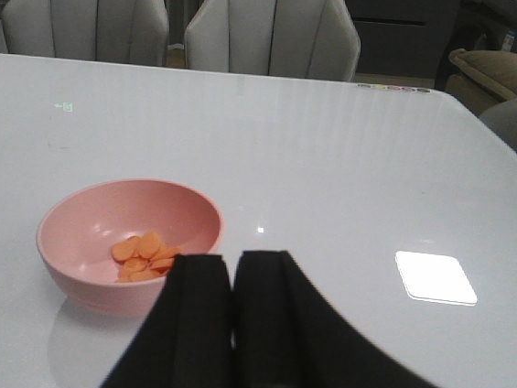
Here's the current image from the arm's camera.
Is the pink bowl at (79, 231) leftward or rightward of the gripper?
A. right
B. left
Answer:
B. left
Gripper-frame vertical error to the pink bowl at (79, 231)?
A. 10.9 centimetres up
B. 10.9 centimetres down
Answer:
B. 10.9 centimetres down
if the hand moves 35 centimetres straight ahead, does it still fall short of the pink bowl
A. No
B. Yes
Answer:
A. No
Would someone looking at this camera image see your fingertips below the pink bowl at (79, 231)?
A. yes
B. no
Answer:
A. yes
